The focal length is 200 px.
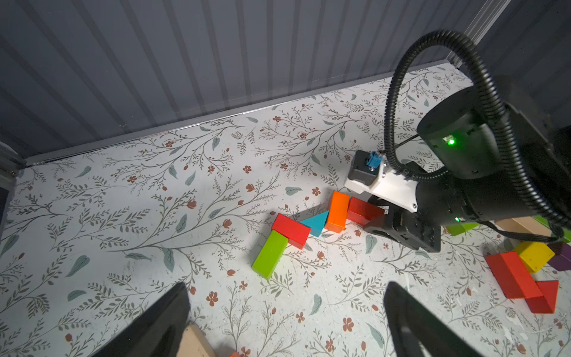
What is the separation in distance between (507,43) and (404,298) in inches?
33.63

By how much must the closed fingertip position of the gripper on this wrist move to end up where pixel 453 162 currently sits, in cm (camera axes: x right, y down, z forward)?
(15.1, -6.3, 8.4)

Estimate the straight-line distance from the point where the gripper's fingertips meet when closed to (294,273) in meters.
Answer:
0.236

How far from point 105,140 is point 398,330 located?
56.2 cm

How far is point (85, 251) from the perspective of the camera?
30.9cm

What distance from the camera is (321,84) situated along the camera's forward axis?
1.856 ft

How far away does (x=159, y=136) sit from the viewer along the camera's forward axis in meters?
0.425

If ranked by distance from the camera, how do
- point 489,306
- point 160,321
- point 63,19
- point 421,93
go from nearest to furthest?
point 160,321, point 63,19, point 489,306, point 421,93

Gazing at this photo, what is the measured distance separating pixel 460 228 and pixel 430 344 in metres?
0.373

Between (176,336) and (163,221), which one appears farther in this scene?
(163,221)

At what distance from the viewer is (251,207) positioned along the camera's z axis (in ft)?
1.186

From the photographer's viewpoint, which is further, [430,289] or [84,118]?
[84,118]

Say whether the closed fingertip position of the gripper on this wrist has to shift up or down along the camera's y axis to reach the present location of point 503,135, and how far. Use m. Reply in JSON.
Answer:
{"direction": "up", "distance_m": 0.078}

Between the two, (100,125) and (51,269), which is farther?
(100,125)

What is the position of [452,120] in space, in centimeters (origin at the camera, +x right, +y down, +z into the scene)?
(13.4, -4.3, 16.1)

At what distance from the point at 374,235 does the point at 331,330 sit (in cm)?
15.7

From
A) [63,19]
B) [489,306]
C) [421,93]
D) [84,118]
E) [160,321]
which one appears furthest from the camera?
[421,93]

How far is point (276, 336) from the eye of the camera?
272mm

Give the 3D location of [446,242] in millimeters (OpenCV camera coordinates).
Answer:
(283, 107, 351)

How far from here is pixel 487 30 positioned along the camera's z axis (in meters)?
0.591

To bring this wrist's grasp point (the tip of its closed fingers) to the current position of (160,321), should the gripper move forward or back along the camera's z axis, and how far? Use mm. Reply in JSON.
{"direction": "back", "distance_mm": 21}

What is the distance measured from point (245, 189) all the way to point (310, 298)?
0.203 metres

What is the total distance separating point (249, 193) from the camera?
1.230 ft

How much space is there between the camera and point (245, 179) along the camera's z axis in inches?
15.30

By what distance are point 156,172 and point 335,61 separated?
0.485m

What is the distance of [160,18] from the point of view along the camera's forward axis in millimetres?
321

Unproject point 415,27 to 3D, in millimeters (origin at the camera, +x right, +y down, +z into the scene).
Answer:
(351, -380, 537)
